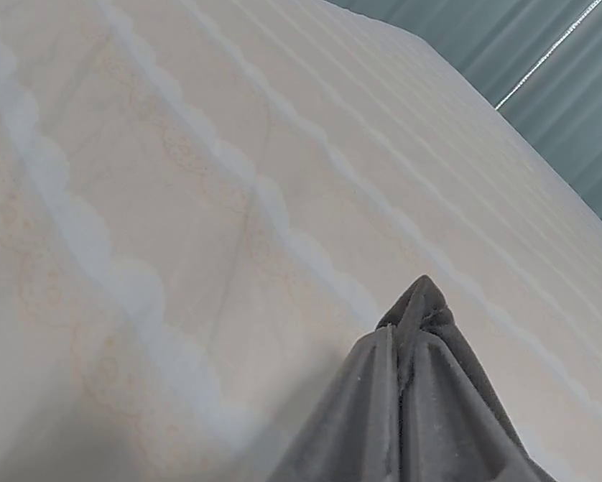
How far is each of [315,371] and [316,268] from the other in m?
0.046

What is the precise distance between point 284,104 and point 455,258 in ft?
0.500

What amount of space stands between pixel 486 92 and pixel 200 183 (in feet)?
4.293

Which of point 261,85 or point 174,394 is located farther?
point 261,85

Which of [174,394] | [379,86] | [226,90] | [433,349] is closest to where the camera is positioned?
[433,349]

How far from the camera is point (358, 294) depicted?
0.551 feet

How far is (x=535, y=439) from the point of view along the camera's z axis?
0.529 feet

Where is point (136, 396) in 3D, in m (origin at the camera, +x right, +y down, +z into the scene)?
(-0.044, 0.042, 0.099)

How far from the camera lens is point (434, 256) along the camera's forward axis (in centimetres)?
22.2

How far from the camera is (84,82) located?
0.489 feet

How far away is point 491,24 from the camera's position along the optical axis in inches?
41.24

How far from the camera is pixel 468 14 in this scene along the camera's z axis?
1.075 metres

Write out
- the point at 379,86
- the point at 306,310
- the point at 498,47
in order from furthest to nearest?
1. the point at 498,47
2. the point at 379,86
3. the point at 306,310

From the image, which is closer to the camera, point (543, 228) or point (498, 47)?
point (543, 228)

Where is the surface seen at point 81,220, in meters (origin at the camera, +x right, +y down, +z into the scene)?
(-0.071, -0.004, 0.118)

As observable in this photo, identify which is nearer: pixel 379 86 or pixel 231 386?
pixel 231 386

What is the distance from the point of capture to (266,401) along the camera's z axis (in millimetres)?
117

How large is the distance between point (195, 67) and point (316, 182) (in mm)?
98

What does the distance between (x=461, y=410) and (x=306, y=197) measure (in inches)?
5.44

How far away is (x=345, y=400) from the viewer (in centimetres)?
7.3

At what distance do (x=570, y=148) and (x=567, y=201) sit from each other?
0.613 meters

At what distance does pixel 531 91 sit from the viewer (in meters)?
1.065

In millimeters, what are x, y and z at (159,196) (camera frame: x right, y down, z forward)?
(-54, -15, 142)
